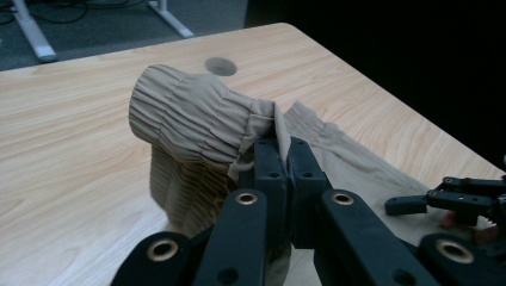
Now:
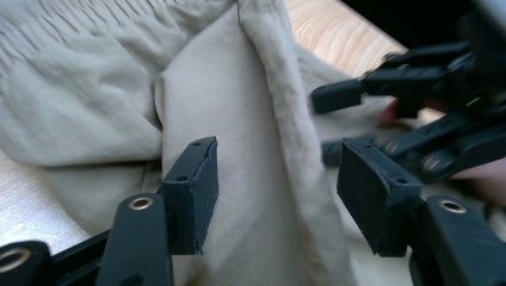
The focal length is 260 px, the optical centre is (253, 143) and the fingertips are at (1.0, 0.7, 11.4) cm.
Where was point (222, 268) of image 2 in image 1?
out of view
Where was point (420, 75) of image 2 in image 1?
[474, 201]
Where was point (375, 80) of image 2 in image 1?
[436, 198]
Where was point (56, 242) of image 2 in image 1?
out of view
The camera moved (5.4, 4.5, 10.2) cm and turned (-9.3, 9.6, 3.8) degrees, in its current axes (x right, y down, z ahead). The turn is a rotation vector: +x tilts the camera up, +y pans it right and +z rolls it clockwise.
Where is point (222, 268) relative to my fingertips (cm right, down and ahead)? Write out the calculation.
Same point in image 1: out of view, so can't triangulate
Estimated depth ≈ 10.6 cm
Right of the camera = (x − centre x) × depth / focal length = (222 − 253) × 10.6 / 260 = -1.3 cm
Down from the camera = (y − centre y) × depth / focal length = (268 − 143) × 10.6 / 260 = 5.1 cm
From the fingertips = (right, down, depth) − fingertips = (-1.3, 5.1, 10.6) − (1.0, 0.7, 11.4) = (-2.3, 4.4, -0.8) cm
Between the fingers? no
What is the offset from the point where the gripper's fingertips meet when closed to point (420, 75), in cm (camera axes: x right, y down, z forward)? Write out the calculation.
Same point in image 1: (474, 201)
Lens distortion: small
Corrected for the turn = (474, 201) rotated by (9.3, -9.6, -3.8) degrees = (406, 142)
Parallax in y = 142 − 75 = 67 px
Pixels from centre = 142 − 143 = -1 px
Depth = (focal length × move down − pixels from centre × move ahead) / parallax = (260 × 4.5 − (-1) × 10.2) / 67 = (1170 − (-10.2)) / 67 = 1180.2 / 67 = 17.6 cm
Right of the camera ≈ 11.5 cm
Down from the camera ≈ -4.6 cm
From the fingertips = (right, down, depth) − fingertips = (11.5, -4.6, 17.6) − (1.0, 0.7, 11.4) = (10.5, -5.3, 6.2) cm
Between the fingers? no
